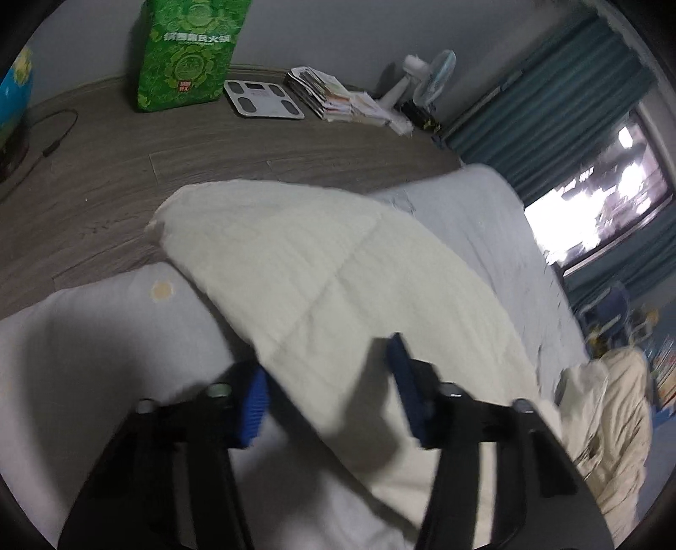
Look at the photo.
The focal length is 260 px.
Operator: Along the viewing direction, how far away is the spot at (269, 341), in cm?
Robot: Approx. 9.5 centimetres.
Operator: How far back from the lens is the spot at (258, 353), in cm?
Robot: Approx. 9.2 centimetres.
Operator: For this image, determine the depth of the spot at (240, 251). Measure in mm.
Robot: Approx. 111 millimetres.
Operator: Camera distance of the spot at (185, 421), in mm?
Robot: Approx. 60 millimetres.
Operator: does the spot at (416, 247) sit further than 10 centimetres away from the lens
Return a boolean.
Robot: True
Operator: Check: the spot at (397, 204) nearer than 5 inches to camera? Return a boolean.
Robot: False
